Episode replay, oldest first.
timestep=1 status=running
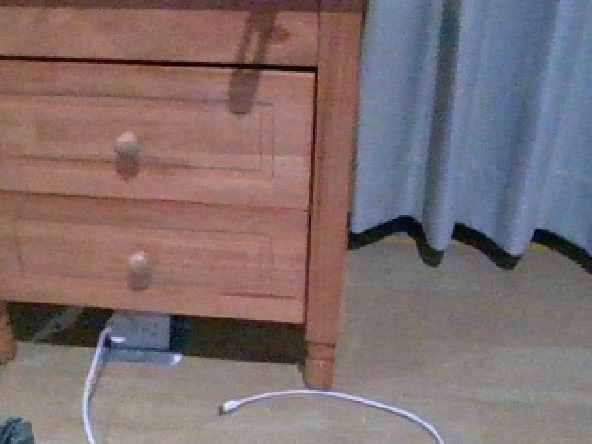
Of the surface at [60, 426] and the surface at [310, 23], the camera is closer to the surface at [310, 23].
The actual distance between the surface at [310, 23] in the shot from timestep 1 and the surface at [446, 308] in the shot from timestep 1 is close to 580 millimetres.
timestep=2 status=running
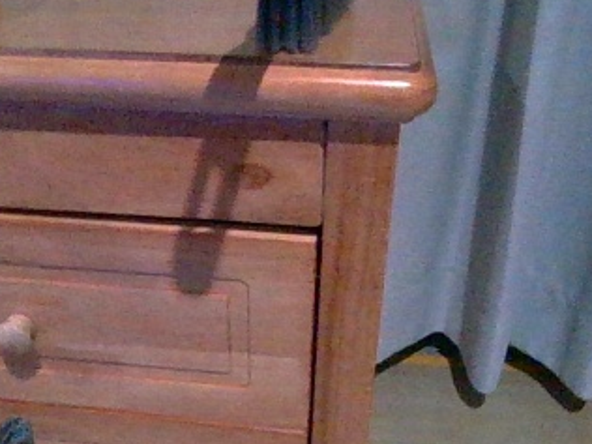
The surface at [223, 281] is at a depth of 439 millimetres.
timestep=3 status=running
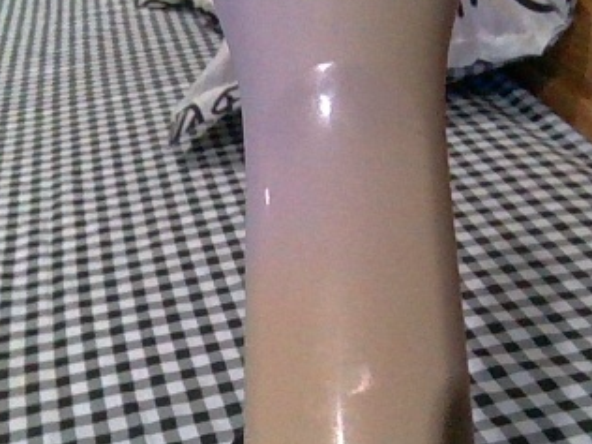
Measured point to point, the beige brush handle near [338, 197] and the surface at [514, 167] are 700 millimetres apart.
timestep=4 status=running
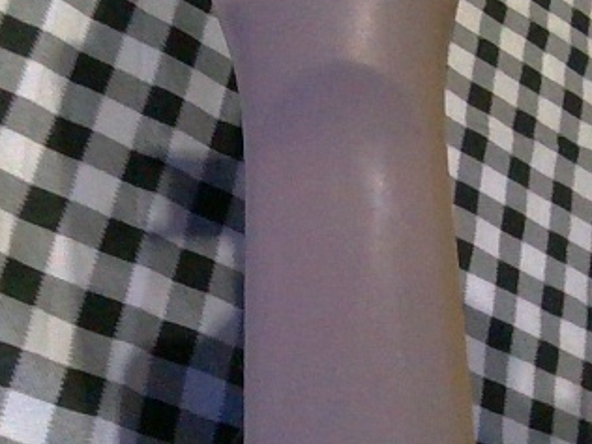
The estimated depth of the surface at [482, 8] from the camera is 300 millimetres.
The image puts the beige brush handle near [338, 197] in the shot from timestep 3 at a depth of 81 millimetres.
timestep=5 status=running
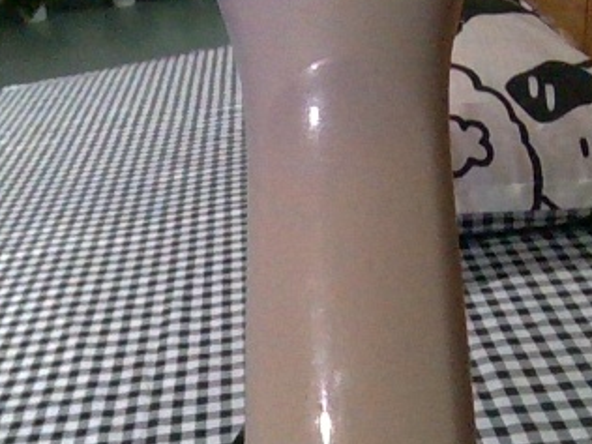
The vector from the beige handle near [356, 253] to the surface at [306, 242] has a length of 6 millimetres.
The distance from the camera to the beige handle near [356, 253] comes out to 79 millimetres.
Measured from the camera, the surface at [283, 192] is 85 millimetres away.
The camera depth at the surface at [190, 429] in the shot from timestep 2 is 503 millimetres.
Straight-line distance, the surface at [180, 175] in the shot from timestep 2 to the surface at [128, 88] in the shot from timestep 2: 59 millimetres.
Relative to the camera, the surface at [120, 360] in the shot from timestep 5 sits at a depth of 741 millimetres.
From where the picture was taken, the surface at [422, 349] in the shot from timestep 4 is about 75 millimetres away.
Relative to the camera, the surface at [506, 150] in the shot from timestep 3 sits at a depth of 777 millimetres.
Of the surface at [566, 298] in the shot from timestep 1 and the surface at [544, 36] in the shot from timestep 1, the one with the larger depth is the surface at [566, 298] in the shot from timestep 1.
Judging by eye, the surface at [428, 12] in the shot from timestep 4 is 91 millimetres from the camera.
